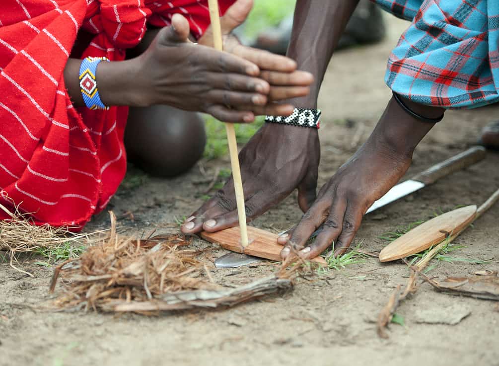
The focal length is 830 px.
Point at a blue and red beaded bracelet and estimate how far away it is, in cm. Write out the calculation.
Position in the image: (91, 83)
Opposite edges: (89, 57), (93, 109)
Apparent size = √((93 − 89)² + (109 − 57)²) = 52 px
Actual size ≈ 5.8 cm
Distance = focal length × actual size ÷ apparent size = 830 × 5.8 ÷ 52 = 92.6 cm
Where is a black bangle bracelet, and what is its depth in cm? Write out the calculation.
Position in the image: (414, 112)
Opposite edges: (393, 97), (439, 121)
Apparent size = √((439 − 393)² + (121 − 97)²) = 52 px
Actual size ≈ 6.0 cm
Distance = focal length × actual size ÷ apparent size = 830 × 6.0 ÷ 52 = 95.8 cm
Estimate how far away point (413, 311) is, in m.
0.811
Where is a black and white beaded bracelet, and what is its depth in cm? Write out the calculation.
Position in the image: (298, 117)
Opposite edges: (265, 119), (320, 116)
Apparent size = √((320 − 265)² + (119 − 116)²) = 55 px
Actual size ≈ 6.7 cm
Distance = focal length × actual size ÷ apparent size = 830 × 6.7 ÷ 55 = 101.1 cm
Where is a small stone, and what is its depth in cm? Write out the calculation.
Position in the image: (442, 314)
Opposite edges: (415, 317), (470, 312)
Apparent size = √((470 − 415)² + (317 − 312)²) = 55 px
Actual size ≈ 5.4 cm
Distance = focal length × actual size ÷ apparent size = 830 × 5.4 ÷ 55 = 81.5 cm
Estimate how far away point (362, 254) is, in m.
0.931
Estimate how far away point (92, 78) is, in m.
0.917
